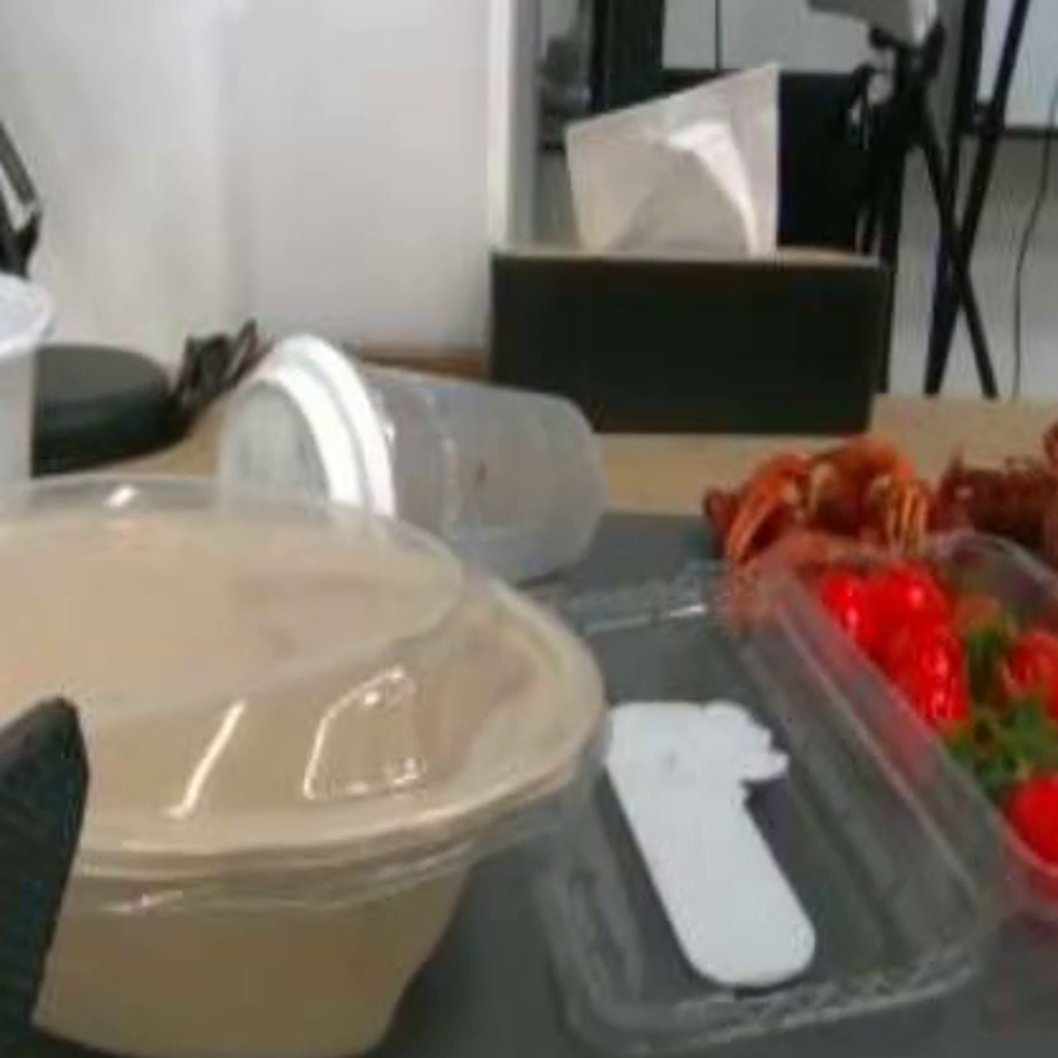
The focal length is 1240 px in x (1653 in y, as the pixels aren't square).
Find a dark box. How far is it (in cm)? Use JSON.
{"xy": [660, 343], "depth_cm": 70.6}
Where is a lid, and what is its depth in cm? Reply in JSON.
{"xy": [305, 427], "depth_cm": 40.6}
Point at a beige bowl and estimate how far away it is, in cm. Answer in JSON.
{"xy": [331, 719], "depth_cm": 24.8}
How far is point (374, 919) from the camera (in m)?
0.246
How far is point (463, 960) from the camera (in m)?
0.311
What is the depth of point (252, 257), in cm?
79.0
